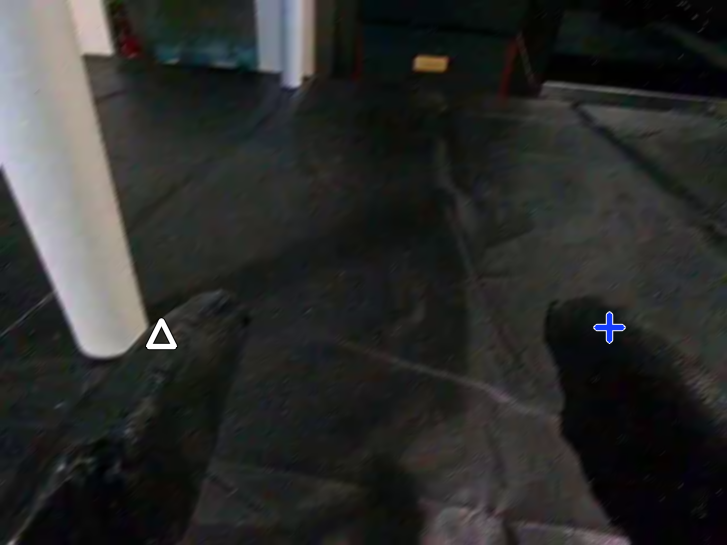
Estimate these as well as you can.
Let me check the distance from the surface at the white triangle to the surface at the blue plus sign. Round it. 0.08 m
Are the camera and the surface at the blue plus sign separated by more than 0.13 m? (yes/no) No
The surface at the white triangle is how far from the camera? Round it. 0.07 m
